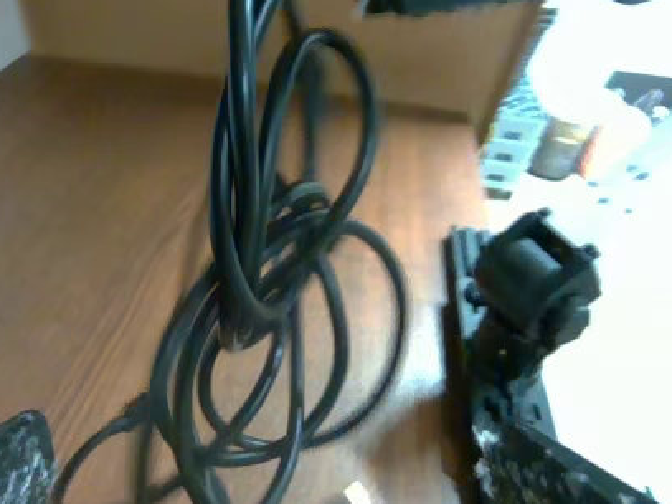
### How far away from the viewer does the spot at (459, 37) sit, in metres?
0.865 m, roughly.

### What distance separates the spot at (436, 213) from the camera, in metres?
The depth is 0.722 m.

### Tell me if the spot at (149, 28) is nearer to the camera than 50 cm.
no

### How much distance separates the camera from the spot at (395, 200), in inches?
It's roughly 28.8 in from the lens.

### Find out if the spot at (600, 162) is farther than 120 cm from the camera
yes

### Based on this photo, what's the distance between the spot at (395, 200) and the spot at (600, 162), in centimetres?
approx 206.2 cm

